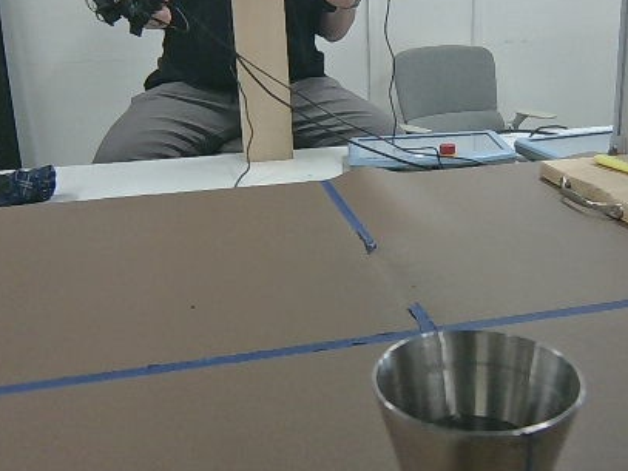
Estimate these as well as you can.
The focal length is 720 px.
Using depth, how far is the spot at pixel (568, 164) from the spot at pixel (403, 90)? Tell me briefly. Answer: Close to 181.3 centimeters.
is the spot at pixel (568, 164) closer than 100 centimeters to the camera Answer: Yes.
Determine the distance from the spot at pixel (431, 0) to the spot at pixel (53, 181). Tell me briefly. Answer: About 187.3 centimeters.
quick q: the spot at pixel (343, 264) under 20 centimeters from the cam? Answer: No.
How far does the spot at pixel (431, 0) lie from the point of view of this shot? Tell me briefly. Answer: About 266.0 centimeters.
